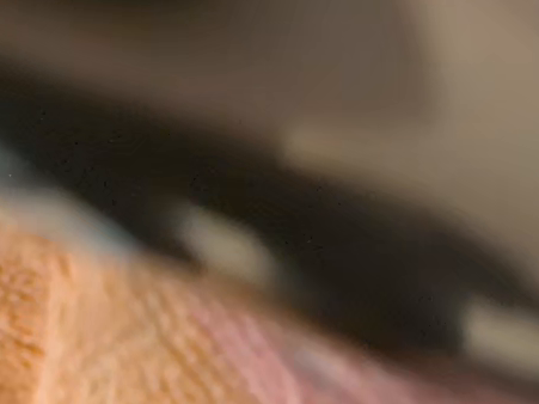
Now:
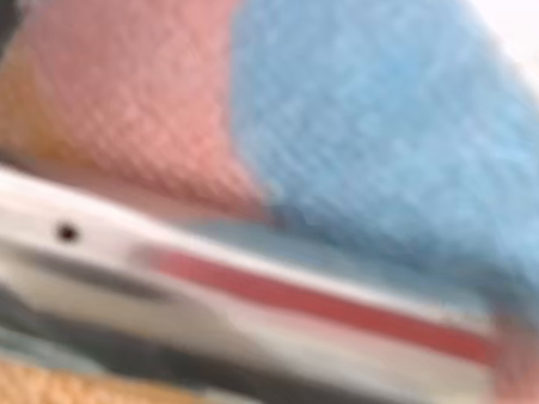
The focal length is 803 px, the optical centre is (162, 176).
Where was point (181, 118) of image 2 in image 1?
moved
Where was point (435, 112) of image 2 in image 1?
moved
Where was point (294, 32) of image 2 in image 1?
moved
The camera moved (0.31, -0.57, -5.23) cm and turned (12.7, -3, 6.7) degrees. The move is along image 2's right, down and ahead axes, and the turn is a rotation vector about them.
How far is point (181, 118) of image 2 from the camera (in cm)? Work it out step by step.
Match in image 1: it moved, so can't triangulate
Depth ~ 6.6 cm
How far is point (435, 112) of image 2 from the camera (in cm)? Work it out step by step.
Match in image 1: it moved, so can't triangulate
Depth ~ 6.0 cm
